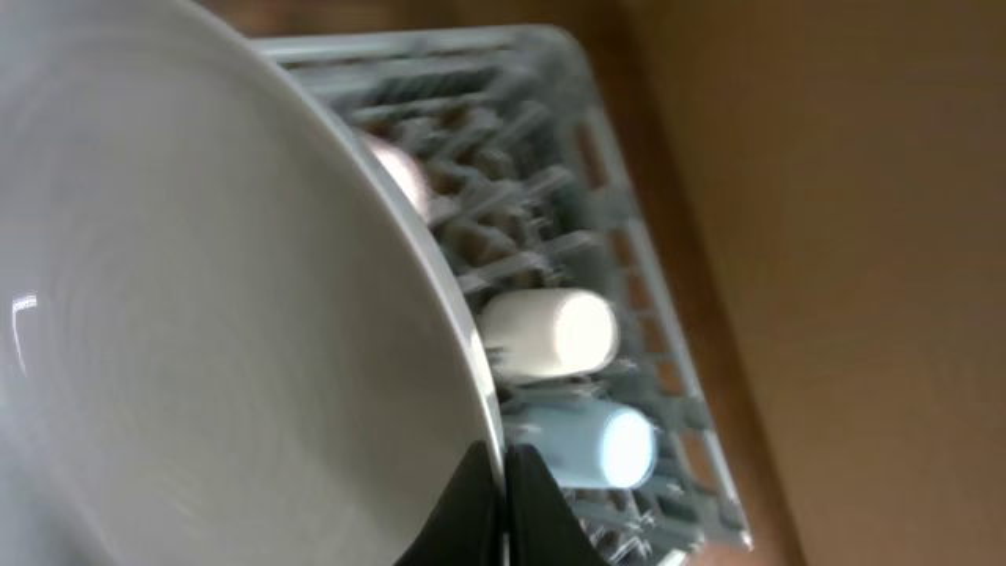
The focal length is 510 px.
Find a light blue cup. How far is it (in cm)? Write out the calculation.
Position in the image: (591, 437)
Endpoints: (580, 401), (580, 488)
Apparent span = 488 - 401 = 87 px
Actual span ≈ 6.6 cm
Depth = focal length * actual span / apparent span = 510 * 6.6 / 87 = 38.7 cm
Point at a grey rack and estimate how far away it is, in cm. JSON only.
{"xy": [477, 95], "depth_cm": 43.6}
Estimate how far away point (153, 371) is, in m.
0.12
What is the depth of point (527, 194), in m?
0.47
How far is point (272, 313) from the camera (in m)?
0.12
